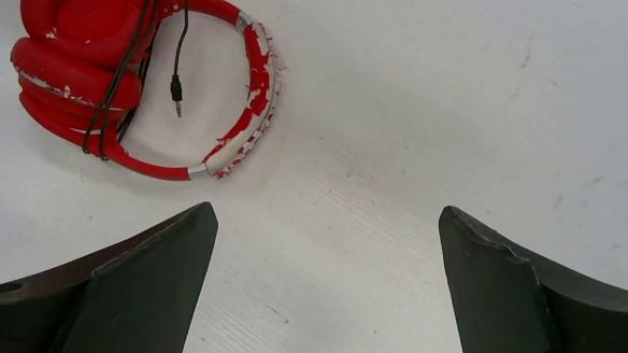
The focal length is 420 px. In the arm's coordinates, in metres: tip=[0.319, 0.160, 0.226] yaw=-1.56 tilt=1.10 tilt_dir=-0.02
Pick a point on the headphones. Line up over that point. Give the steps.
Headphones: pixel (94, 14)
Going straight down, the gripper lands at: (324, 241)
Offset right in the image ~ -0.175 m
Offset up in the image ~ 0.162 m
Image right, in the arm's axes = (cos(yaw), sin(yaw)) = (cos(-1.56), sin(-1.56)) = (0.011, -1.000)
Image up, in the arm's axes = (-sin(yaw), cos(yaw)) = (1.000, 0.011)
Move = offset right * image right + offset up * image up = -0.175 * (0.011, -1.000) + 0.162 * (1.000, 0.011) = (0.160, 0.177) m
Target = tip + move = (0.319, 0.160) + (0.160, 0.177) = (0.479, 0.337) m
Length of the move = sqrt(0.160**2 + 0.177**2) = 0.239 m
Already lined up (within 0.02 m)? 0.239 >= 0.02, so no
